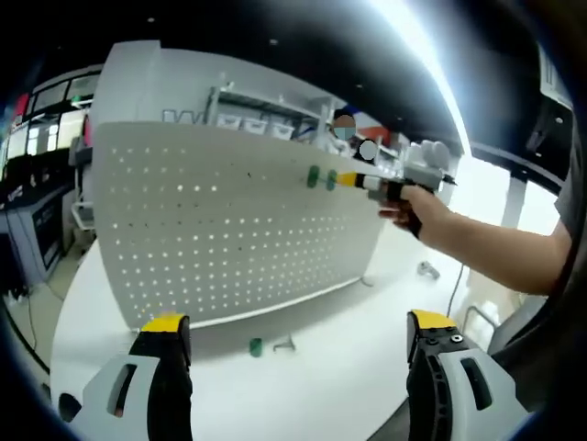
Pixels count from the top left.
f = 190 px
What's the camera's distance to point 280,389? about 9.5 inches
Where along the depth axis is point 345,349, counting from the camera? about 13.7 inches
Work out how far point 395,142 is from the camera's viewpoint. about 164.6 inches
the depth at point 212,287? about 12.6 inches
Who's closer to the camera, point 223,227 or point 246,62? point 223,227
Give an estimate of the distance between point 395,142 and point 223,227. about 202.4 inches
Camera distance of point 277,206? about 13.4 inches
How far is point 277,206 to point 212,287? about 7.5 inches
